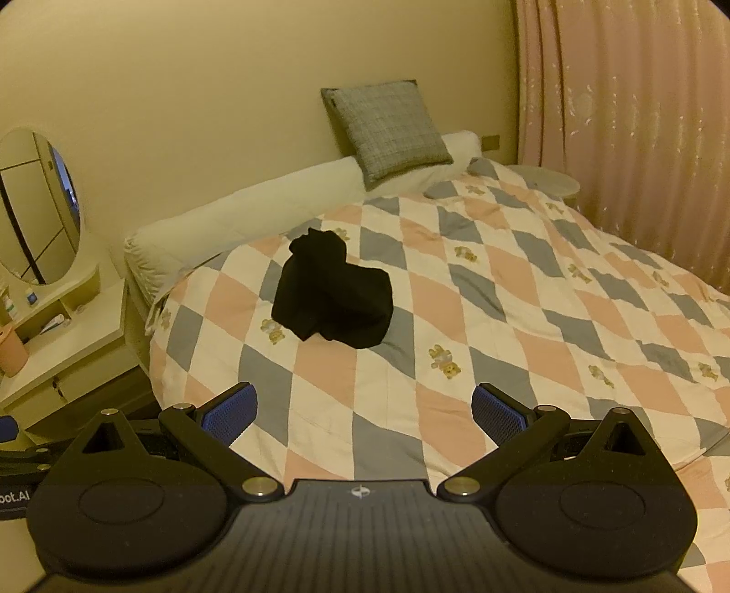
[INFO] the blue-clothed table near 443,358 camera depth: Not found
[INFO] the grey cushion distance from viewpoint: 44.1 inches
[INFO] estimated depth of the long white bolster near 247,215: 39.4 inches
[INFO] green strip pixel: Not in frame
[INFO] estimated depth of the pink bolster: Not found
[INFO] pixel 544,426 camera range: 3.0 inches
[INFO] farthest of pixel 100,220 and pixel 365,137: Pixel 365,137
[INFO] checked quilt (x, y): 502,297
[INFO] pixel of the crumpled black garment: 333,294
